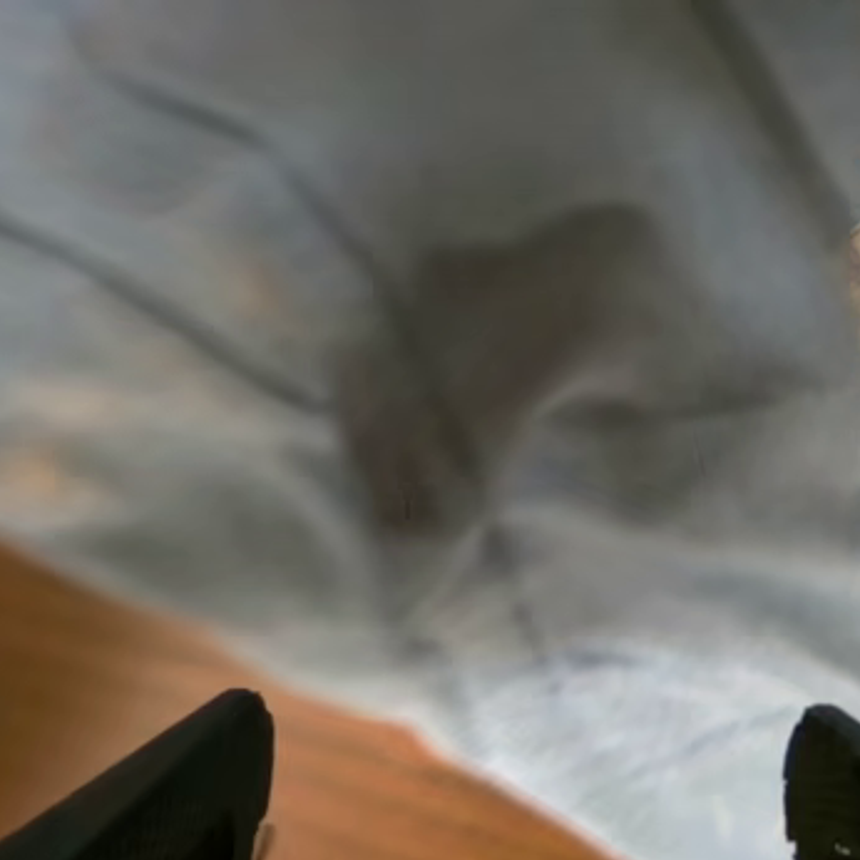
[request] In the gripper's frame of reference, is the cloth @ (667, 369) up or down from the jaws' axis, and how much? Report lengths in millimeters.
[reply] It's 28 mm up.
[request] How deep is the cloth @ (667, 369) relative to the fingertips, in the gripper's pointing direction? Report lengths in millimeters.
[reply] 47 mm or so.
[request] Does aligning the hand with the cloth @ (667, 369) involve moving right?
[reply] yes
